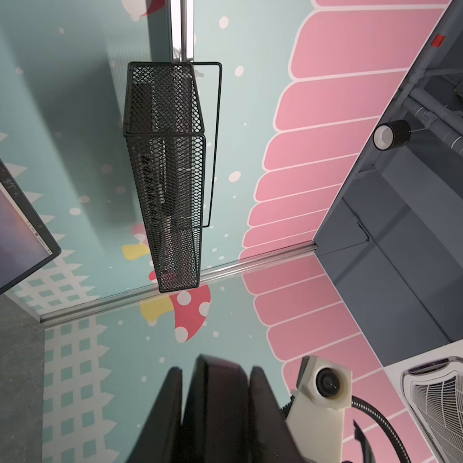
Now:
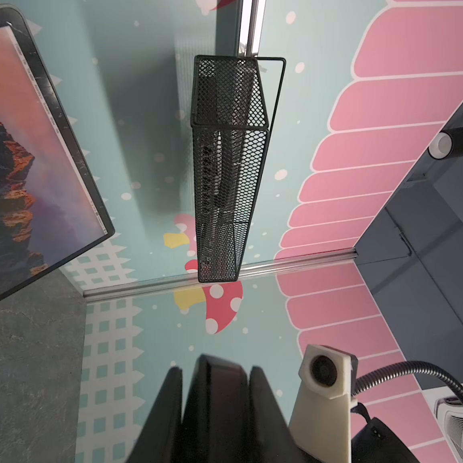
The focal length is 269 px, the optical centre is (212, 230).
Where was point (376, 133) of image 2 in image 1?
[320, 130]
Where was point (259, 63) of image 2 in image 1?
[195, 68]
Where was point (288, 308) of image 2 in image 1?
[256, 306]
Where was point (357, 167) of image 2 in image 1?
[306, 164]
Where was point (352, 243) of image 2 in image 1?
[311, 236]
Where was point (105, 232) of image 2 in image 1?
[50, 253]
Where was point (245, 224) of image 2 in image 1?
[199, 229]
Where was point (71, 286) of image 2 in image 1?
[24, 312]
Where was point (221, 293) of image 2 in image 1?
[189, 299]
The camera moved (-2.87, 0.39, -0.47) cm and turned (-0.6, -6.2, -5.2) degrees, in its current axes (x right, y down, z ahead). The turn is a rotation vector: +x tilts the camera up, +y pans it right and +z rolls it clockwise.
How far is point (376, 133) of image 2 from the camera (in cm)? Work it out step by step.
In image 1: (320, 130)
Lens distortion: small, but non-square pixels can throw off triangulation
Estimated depth: about 59.9 cm
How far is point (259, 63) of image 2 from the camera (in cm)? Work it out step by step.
In image 1: (195, 68)
Lens distortion: small, but non-square pixels can throw off triangulation
Estimated depth: about 37.3 cm
